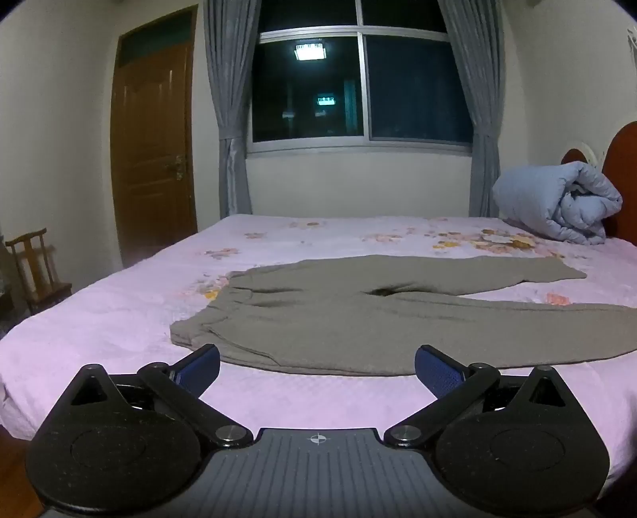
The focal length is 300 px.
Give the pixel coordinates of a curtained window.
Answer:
[358, 88]

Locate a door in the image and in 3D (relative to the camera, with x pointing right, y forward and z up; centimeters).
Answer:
(155,152), at (-117.2, 179.6, 89.7)

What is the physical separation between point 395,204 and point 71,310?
5.870 feet

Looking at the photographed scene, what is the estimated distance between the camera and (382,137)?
1773 millimetres

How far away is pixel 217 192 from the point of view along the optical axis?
6.136ft

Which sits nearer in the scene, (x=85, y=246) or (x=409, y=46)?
(x=409, y=46)

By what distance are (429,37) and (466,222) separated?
4.774 feet

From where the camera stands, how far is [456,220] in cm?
126.5

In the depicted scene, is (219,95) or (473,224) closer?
(473,224)

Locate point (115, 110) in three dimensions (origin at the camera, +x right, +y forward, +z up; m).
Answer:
(-1.621, 1.699, 1.324)

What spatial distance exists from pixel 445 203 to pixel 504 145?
63.7 cm

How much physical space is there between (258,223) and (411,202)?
1.049m

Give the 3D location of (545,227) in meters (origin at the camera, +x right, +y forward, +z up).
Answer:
(0.868, 0.879, 0.183)

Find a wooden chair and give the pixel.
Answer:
[36,267]

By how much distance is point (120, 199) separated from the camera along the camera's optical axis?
6.309 ft

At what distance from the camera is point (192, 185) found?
6.129ft

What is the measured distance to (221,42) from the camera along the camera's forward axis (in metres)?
1.426

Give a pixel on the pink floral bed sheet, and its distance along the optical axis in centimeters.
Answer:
[120,319], 41.1 centimeters

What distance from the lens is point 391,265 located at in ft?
1.909

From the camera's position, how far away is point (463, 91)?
1523 millimetres
